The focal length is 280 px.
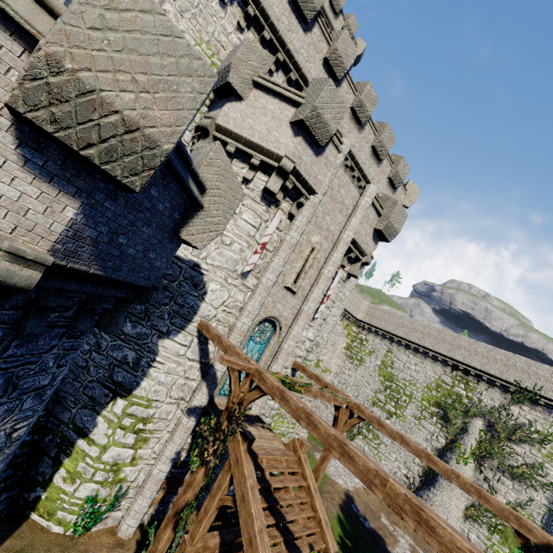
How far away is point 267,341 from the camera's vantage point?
41.0 ft

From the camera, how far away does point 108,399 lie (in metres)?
9.29

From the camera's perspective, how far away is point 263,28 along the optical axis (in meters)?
12.1

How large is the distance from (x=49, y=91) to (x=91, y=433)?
33.7 ft

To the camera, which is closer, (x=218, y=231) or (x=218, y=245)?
(x=218, y=231)

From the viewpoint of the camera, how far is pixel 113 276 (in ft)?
15.9

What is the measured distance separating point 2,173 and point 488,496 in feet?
40.0

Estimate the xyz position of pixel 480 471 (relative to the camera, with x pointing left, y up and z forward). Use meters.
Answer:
(-17.28, -16.47, 23.38)

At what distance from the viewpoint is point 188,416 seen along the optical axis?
10.1m

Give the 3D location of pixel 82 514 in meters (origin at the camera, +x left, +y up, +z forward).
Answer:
(6.06, -7.43, 8.63)

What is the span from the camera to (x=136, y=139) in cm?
316

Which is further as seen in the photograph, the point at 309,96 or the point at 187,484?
the point at 309,96

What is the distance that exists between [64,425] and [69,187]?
31.2ft

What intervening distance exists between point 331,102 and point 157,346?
10.7 m

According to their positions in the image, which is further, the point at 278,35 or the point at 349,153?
the point at 349,153

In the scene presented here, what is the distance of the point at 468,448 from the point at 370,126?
91.3 ft

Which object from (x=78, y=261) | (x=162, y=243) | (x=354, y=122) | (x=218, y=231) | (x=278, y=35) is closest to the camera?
(x=78, y=261)

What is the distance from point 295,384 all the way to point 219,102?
10992mm

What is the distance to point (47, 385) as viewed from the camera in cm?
552

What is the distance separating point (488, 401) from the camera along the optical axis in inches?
999

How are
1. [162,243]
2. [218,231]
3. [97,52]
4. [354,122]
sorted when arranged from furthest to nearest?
[354,122] > [218,231] > [162,243] > [97,52]

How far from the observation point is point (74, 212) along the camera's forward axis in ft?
11.5

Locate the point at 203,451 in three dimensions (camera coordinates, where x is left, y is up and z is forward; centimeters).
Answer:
(180, -432, 683)
